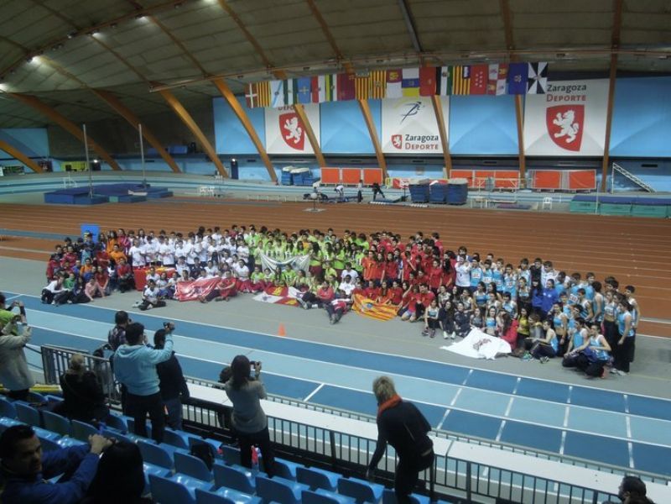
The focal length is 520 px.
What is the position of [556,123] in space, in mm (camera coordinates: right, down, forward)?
(12961, -7550, 30656)

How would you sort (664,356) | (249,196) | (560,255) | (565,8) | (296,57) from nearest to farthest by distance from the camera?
1. (664,356)
2. (560,255)
3. (565,8)
4. (296,57)
5. (249,196)

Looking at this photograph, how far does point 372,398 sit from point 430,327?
133 inches

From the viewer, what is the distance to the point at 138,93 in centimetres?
3850

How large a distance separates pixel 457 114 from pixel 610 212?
458 inches

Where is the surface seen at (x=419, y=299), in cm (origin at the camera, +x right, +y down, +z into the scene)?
(189, 106, 1173)

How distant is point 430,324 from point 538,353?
7.54 feet

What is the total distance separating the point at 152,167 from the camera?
1855 inches

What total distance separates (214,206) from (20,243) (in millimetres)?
11926

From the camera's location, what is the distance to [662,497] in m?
4.29

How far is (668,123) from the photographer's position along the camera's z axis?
28.2 metres

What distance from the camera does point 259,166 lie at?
41.8m

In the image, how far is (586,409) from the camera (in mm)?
7773

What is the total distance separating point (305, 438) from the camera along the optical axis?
221 inches

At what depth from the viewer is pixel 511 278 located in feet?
37.1

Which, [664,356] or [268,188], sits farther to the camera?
[268,188]

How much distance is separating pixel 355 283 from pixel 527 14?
1604 centimetres

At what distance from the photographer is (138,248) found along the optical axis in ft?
49.4

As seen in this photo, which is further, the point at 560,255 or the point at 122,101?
the point at 122,101

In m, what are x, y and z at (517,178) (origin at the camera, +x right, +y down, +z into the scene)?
(11.25, -4.53, 32.25)

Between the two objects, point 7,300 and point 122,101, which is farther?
point 122,101

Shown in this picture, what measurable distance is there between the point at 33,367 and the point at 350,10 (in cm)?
2058

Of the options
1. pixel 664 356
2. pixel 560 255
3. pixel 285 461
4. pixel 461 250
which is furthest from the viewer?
pixel 560 255
